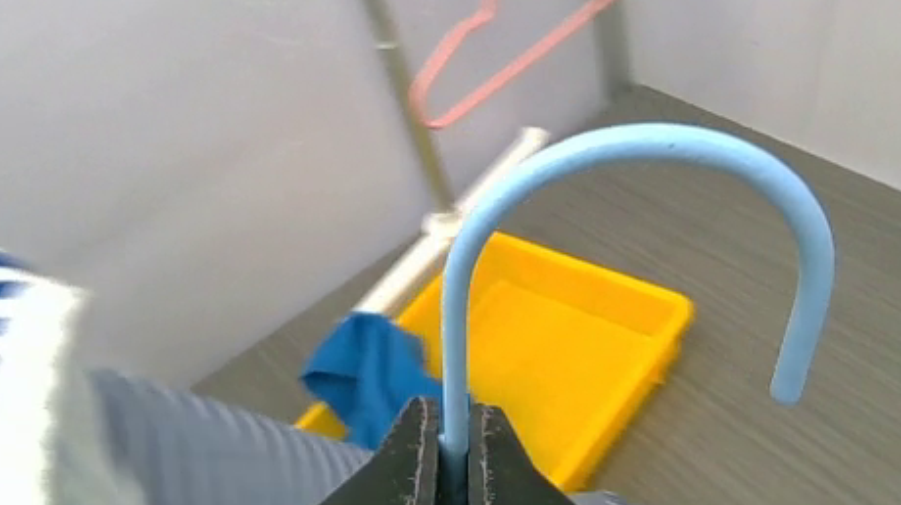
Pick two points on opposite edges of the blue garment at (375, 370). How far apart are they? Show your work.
Actual size ≈ 10.1 cm
Edges: (331, 407), (416, 338)
Apparent size = √((416 − 331)² + (407 − 338)²) = 109 px
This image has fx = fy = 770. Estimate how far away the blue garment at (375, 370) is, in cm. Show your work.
Distance from the camera = focal length × actual size ÷ apparent size = 770 × 10.1 ÷ 109 = 71.3 cm
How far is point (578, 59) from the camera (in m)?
0.98
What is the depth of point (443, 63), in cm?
84.3
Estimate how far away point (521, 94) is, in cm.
95.7
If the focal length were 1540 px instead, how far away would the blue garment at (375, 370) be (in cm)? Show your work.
Distance from the camera = focal length × actual size ÷ apparent size = 1540 × 10.1 ÷ 109 = 142.7 cm
